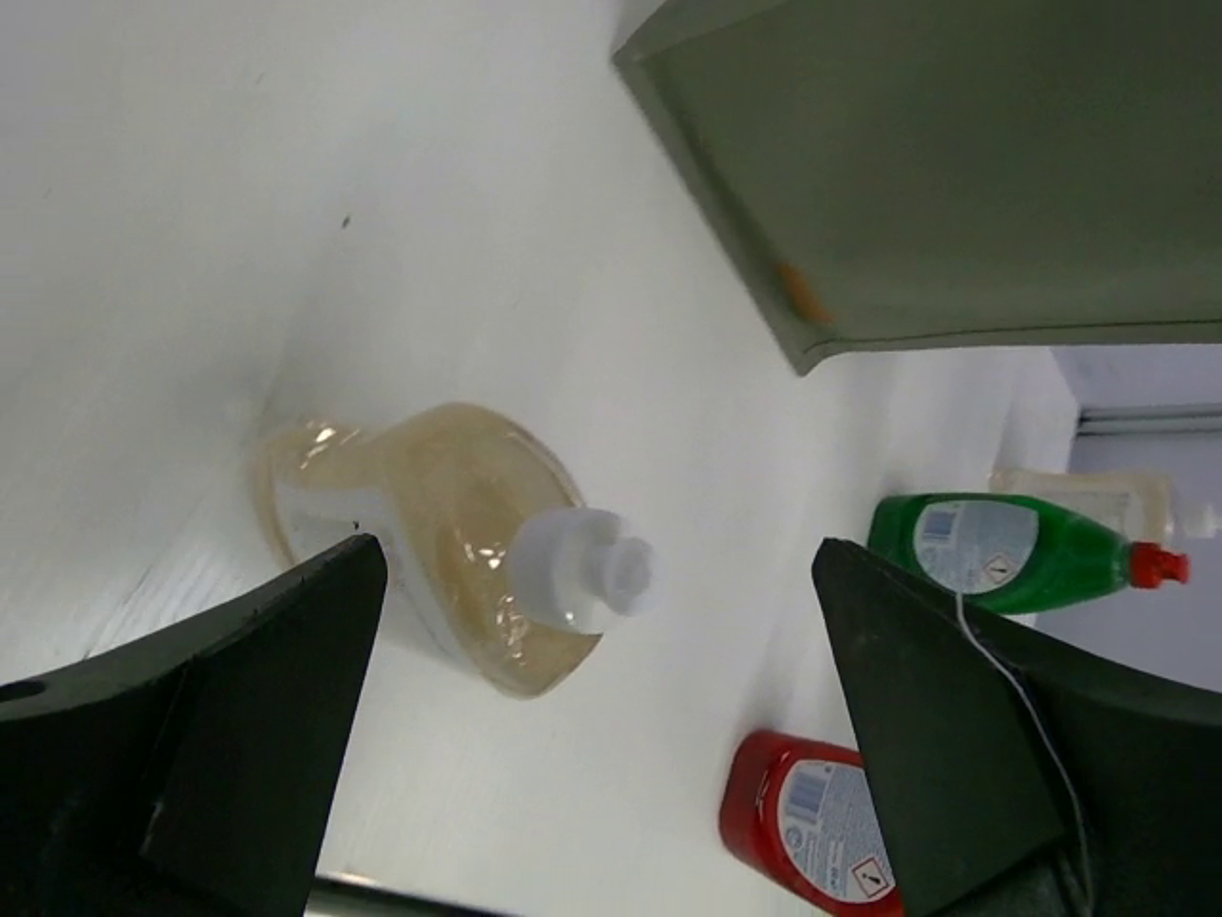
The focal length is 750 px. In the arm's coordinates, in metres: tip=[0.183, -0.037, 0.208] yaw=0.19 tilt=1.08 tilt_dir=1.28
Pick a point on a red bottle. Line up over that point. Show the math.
Red bottle: pixel (799, 822)
Going straight down, the gripper lands at: (471, 546)
Error right in the image ≈ 0.284 m
Error up in the image ≈ -0.183 m
Image right, in the arm's axes = (cos(yaw), sin(yaw)) = (cos(0.19), sin(0.19)) = (0.982, 0.189)
Image up, in the arm's axes = (-sin(yaw), cos(yaw)) = (-0.189, 0.982)
Move = error right × image right + error up × image up = 0.284 × (0.982, 0.189) + (-0.183) × (-0.189, 0.982) = (0.313, -0.126) m
New position = tip + move = (0.183, -0.037) + (0.313, -0.126) = (0.496, -0.163) m
Distance to move = √(0.313² + (-0.126)²) = 0.337 m
Lined up already (within 0.02 m)? 0.337 ≥ 0.02, so no
